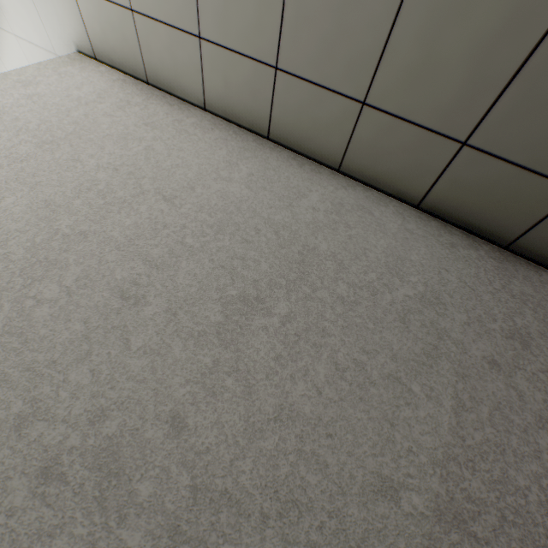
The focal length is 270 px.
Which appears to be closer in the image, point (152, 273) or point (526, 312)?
point (152, 273)

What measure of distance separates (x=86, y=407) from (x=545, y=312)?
6.28ft

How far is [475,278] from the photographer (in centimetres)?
134

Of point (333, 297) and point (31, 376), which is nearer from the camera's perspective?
point (31, 376)

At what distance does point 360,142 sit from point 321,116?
257 mm

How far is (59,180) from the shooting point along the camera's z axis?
1.34 metres

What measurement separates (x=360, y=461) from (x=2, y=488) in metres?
0.99

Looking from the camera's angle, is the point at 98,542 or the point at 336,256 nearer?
the point at 98,542

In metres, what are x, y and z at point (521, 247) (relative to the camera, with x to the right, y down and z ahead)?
(1.30, -0.14, 1.43)

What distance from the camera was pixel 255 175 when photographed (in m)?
1.56

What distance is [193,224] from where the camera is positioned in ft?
4.26

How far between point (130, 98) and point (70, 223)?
3.75 feet

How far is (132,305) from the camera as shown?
104cm

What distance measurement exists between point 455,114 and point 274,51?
0.92m

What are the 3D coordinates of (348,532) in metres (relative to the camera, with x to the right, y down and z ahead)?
(0.21, 0.72, 0.76)

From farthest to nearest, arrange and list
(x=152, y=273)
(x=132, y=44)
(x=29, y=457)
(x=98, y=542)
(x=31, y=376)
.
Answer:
(x=132, y=44) > (x=152, y=273) > (x=31, y=376) > (x=29, y=457) > (x=98, y=542)

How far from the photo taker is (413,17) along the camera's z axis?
3.47 ft

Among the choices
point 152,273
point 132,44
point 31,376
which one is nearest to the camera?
point 31,376

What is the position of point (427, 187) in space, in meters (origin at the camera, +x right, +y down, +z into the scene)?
(0.82, -0.46, 1.46)

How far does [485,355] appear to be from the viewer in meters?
1.12

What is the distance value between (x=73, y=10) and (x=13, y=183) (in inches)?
57.5

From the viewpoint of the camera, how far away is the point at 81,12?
5.97ft

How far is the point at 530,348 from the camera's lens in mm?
1166
